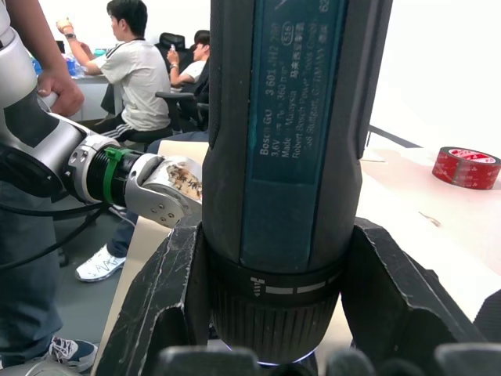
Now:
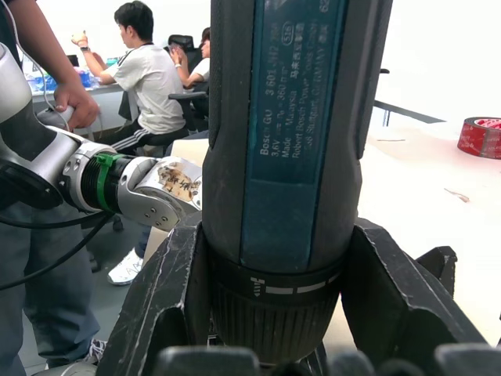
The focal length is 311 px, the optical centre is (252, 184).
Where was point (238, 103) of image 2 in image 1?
on the gripper
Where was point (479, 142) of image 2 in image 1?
[452, 171]
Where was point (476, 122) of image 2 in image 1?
[450, 152]
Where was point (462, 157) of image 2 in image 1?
[436, 184]
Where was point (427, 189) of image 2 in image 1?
[403, 211]
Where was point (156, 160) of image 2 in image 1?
moved
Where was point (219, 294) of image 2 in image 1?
on the gripper
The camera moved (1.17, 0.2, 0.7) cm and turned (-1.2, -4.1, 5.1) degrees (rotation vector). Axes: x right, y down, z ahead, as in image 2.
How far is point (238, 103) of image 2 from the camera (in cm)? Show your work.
In image 1: it moves with the camera, so can't triangulate
Estimated depth ≈ 6.0 cm
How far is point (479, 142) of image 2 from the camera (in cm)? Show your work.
In image 1: (452, 171)
Lens distortion: small
With the camera's turn undone = (452, 171) rotated by (1.2, 4.1, -5.1) degrees = (483, 144)
Parallax in x = 483 − 479 = 4 px, too small to triangulate
Estimated depth ≈ 52.6 cm
